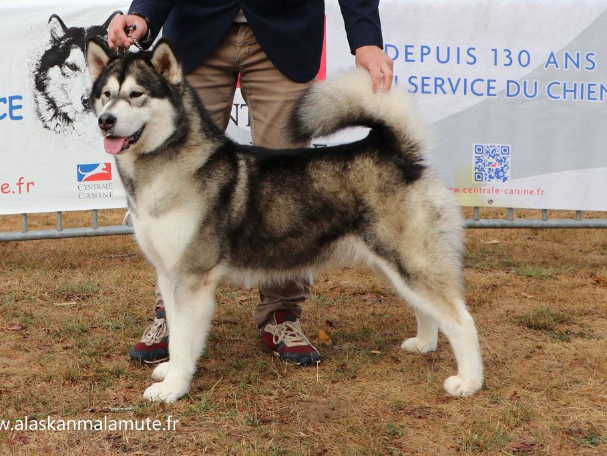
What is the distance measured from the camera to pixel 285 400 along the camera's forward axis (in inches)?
125

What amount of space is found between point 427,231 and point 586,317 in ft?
6.51

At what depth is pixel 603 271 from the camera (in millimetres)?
5551

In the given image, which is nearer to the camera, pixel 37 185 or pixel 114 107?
pixel 114 107

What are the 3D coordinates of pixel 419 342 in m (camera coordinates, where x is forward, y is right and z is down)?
(3.82, 0.69, 0.68)

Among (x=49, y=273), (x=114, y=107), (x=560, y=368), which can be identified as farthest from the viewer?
(x=49, y=273)

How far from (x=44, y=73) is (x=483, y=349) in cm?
428

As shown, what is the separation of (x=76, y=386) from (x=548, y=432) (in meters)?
2.29

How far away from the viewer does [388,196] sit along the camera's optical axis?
10.3ft

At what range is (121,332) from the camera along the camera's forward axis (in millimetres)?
4143

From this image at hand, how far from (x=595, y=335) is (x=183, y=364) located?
8.59 ft

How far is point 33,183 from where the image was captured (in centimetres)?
560

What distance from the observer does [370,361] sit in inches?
145

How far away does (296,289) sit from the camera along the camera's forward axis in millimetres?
3918

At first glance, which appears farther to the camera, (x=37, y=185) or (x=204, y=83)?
(x=37, y=185)

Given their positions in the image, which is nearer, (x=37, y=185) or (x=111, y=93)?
(x=111, y=93)

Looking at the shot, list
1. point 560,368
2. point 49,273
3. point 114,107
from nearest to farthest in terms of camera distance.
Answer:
point 114,107, point 560,368, point 49,273

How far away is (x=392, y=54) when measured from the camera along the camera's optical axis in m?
5.62

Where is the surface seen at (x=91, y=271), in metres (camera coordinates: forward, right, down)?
(5.61, -1.86, 0.38)

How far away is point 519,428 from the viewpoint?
9.28 feet

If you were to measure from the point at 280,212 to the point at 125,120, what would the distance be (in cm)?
88

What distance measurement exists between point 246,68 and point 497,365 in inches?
87.3

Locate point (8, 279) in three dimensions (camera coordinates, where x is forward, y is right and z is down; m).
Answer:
(5.30, -2.44, 0.43)
